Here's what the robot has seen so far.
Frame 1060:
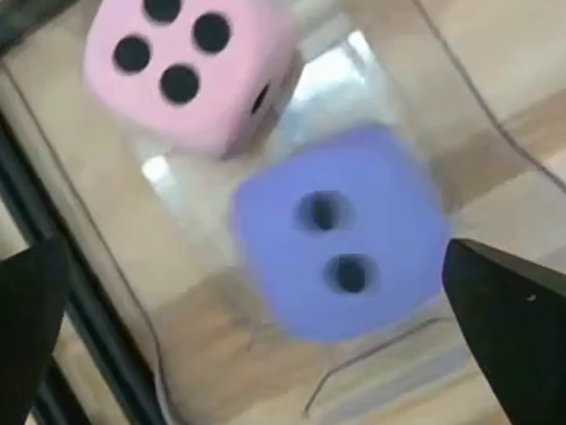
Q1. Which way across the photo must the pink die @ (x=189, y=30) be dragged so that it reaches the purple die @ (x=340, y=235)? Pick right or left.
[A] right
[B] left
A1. A

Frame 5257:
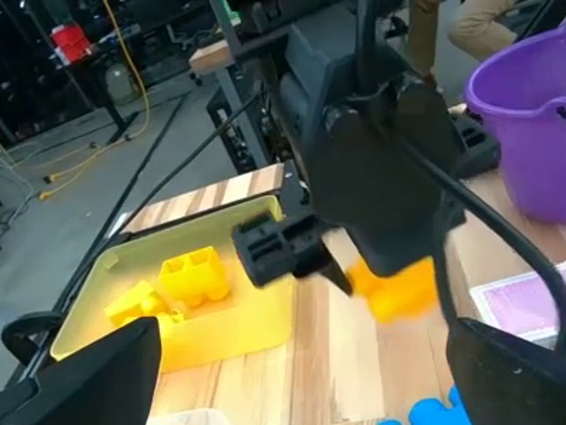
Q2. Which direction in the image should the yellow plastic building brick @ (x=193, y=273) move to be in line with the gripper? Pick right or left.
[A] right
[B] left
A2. A

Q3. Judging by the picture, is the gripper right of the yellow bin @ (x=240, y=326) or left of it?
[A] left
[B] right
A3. B

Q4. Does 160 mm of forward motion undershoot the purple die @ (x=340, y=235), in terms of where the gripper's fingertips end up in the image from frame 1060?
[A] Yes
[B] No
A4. B

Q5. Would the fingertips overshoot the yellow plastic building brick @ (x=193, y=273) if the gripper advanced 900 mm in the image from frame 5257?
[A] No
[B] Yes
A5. B

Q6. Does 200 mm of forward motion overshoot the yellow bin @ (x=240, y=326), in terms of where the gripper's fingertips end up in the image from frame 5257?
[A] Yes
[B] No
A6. B

